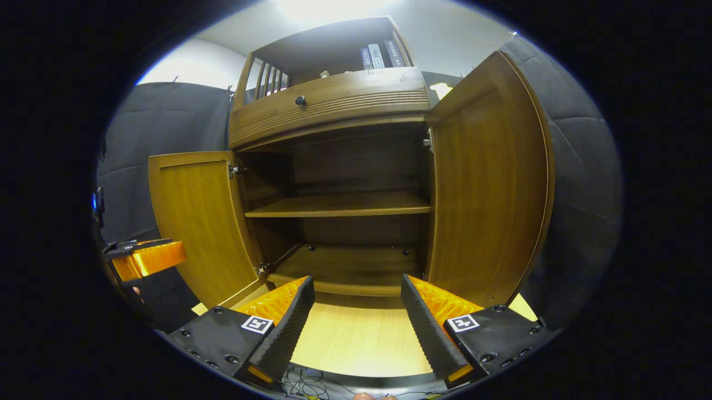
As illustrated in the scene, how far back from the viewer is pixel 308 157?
2.377 feet

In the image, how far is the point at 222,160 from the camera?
0.389 meters

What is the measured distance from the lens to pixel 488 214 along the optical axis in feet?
0.492

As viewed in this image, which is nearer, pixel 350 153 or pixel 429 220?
pixel 429 220

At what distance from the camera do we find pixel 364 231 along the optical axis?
30.14 inches

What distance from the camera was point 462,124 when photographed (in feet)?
0.571

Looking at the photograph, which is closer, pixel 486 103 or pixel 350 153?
pixel 486 103

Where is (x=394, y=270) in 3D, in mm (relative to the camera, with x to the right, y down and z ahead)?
(128, 260, 570)

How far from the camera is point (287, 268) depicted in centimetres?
61.7

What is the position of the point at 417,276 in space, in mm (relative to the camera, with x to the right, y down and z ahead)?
(194, 266, 508)

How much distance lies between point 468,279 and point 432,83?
1380mm

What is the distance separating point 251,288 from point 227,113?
1393 mm

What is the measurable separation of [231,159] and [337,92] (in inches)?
14.66

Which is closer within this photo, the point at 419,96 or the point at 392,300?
the point at 419,96

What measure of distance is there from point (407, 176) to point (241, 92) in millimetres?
730

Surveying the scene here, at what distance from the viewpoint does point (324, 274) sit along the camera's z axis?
0.578m

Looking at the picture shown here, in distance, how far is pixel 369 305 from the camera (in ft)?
1.666

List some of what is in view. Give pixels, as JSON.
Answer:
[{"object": "bare inner shelf", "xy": [339, 205]}]
